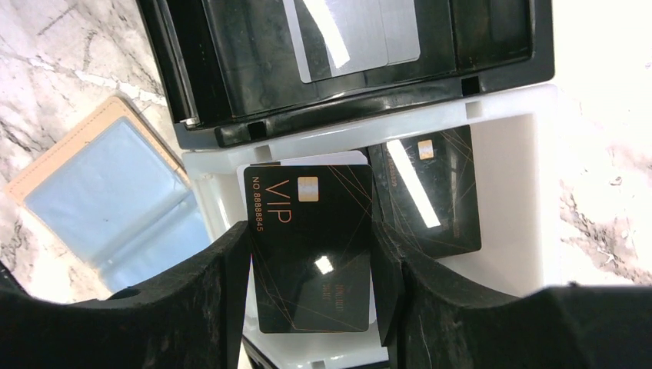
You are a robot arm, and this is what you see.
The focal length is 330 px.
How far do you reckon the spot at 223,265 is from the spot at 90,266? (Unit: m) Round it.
0.19
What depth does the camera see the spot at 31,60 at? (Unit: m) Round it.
0.21
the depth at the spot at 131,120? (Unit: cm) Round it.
21
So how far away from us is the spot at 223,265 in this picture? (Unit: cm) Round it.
10
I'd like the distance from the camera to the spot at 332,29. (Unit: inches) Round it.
8
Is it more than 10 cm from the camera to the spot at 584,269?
Yes.
